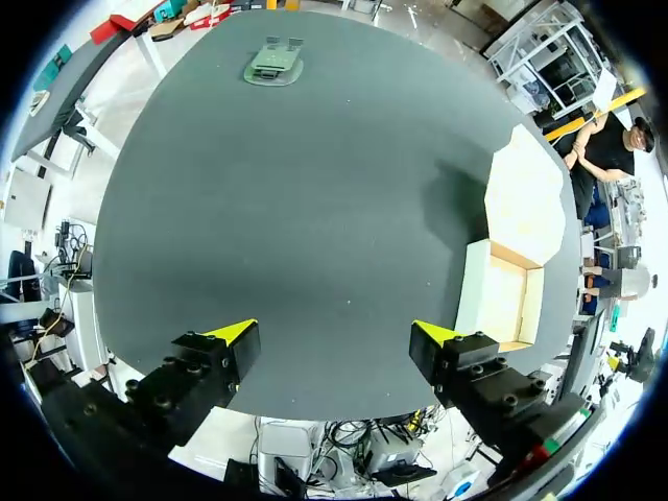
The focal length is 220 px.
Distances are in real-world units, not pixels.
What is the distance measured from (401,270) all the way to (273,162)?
0.612 ft

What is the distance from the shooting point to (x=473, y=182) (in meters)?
0.282

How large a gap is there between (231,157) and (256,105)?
0.080m

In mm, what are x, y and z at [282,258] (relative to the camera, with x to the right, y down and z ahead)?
(-53, 13, 217)

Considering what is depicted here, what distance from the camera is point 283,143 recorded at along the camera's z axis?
0.749 feet

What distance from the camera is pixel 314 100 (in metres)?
0.242

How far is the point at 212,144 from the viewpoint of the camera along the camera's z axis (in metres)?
0.211

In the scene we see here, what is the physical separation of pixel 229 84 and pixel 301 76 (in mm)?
103

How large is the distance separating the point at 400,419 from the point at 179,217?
1.277m

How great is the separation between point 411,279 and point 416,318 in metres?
0.049

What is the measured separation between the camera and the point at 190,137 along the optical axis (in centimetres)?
20.5

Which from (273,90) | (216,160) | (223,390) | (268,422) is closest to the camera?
(223,390)

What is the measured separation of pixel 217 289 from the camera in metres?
0.200

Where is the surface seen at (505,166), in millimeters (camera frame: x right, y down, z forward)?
(212, -98, 202)

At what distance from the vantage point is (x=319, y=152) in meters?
0.236

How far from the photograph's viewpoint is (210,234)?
0.203 m

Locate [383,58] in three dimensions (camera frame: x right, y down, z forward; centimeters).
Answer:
(8.4, -32.7, 27.8)

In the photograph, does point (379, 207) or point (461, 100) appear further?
point (461, 100)

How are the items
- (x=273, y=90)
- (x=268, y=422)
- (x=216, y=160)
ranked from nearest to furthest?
1. (x=216, y=160)
2. (x=273, y=90)
3. (x=268, y=422)

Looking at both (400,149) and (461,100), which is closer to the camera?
(400,149)

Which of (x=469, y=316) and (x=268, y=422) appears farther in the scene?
(x=268, y=422)

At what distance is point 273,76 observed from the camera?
9.03 inches

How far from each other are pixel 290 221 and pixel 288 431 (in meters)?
1.033
